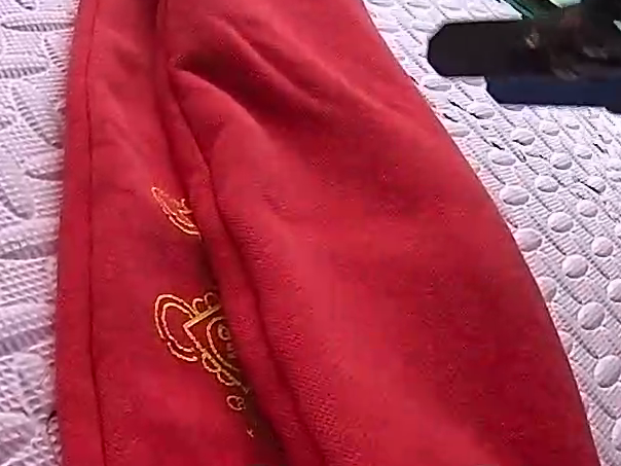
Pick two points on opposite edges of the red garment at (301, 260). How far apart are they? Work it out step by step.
Actual size ≈ 13.4 cm
Opposite edges: (60, 259), (524, 262)
Apparent size = √((524 − 60)² + (262 − 259)²) = 464 px
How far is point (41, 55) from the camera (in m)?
0.260
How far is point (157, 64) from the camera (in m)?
0.269
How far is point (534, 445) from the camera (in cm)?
19.3
